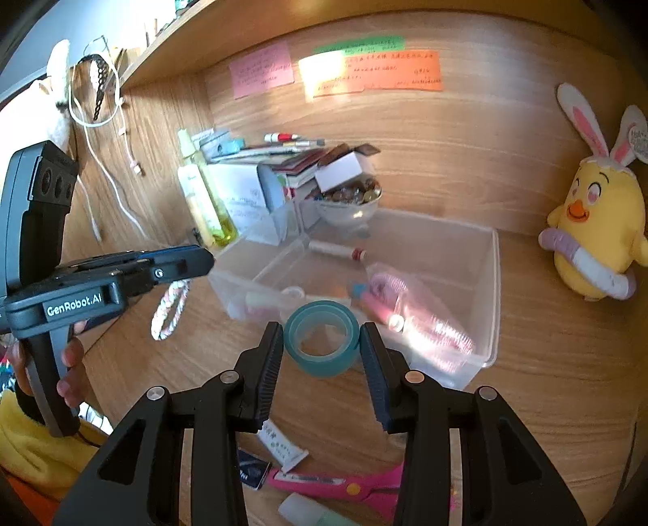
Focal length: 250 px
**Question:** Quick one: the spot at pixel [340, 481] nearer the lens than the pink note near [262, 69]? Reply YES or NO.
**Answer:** YES

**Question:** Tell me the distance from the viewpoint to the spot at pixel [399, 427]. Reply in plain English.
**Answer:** The camera is separated from the spot at pixel [399, 427] by 2.5 in.

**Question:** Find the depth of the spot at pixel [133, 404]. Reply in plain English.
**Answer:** In camera coordinates, the spot at pixel [133, 404] has a depth of 7.4 in.

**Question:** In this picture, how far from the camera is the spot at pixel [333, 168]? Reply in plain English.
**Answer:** The photo places the spot at pixel [333, 168] at a depth of 13.3 in.

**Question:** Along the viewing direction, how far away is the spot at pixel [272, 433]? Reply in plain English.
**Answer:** The distance between the camera and the spot at pixel [272, 433] comes out to 6.1 in.

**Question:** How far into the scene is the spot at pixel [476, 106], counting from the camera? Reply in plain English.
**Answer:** Relative to the camera, the spot at pixel [476, 106] sits at a depth of 9.4 in.

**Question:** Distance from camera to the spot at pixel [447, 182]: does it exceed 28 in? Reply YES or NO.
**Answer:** NO

